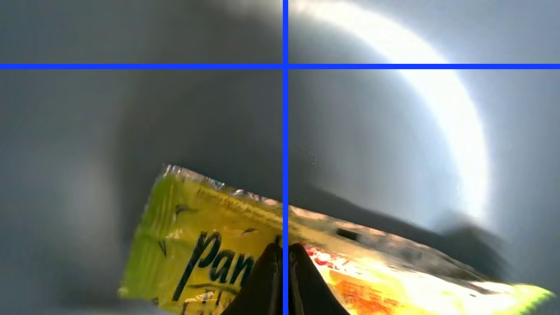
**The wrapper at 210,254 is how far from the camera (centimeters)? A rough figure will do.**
About 10 cm.

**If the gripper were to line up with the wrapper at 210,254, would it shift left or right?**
Left, no doubt.

